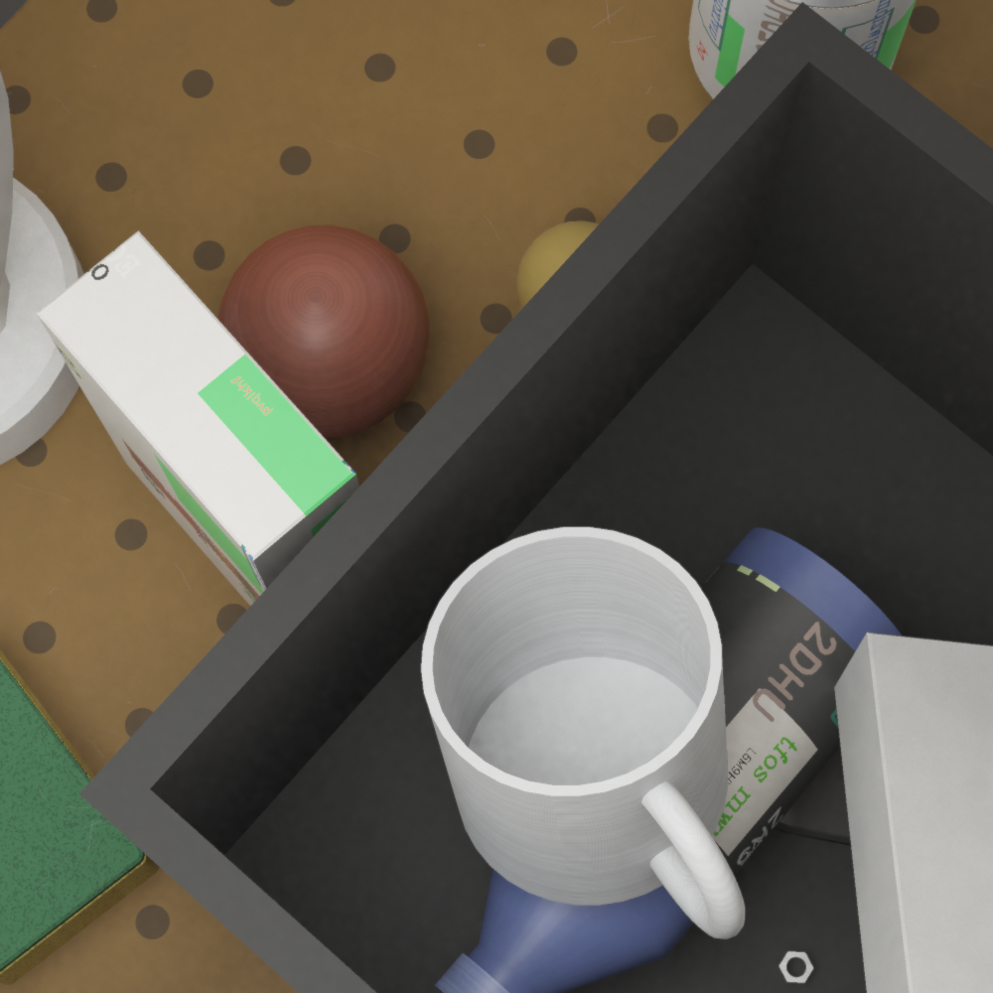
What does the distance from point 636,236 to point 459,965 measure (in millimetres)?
231

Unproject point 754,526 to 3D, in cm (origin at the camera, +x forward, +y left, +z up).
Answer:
(81.6, -8.8, -1.0)

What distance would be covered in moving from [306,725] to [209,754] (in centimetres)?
9.2

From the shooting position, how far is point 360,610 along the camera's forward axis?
0.694 m

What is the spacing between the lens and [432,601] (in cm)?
78.1

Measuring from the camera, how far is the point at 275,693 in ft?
2.219

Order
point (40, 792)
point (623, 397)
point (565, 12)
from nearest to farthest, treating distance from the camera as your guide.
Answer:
point (40, 792) < point (623, 397) < point (565, 12)

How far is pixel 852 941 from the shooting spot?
0.781 meters

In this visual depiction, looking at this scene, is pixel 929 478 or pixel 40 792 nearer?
pixel 40 792

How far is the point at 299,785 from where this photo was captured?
79.5 centimetres

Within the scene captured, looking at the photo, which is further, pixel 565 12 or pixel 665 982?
pixel 565 12

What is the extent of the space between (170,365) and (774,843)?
268 millimetres

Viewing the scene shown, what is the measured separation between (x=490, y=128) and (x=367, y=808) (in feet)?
0.811

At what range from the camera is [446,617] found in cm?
66.4

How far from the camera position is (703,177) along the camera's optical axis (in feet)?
2.197

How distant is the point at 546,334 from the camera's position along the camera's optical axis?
2.161 ft

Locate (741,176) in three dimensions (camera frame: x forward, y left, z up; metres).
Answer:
(0.713, -0.073, 0.096)
